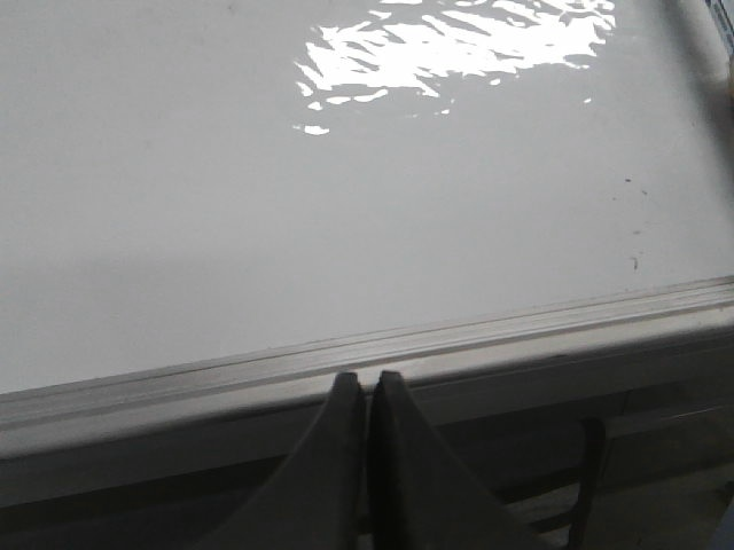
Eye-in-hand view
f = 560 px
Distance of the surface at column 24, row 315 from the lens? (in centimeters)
18.0
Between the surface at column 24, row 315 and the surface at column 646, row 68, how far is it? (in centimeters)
23.3
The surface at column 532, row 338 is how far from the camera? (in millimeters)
196
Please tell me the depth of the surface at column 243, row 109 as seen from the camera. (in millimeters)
196
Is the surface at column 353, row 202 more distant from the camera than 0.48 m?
No
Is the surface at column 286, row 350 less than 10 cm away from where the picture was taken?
No
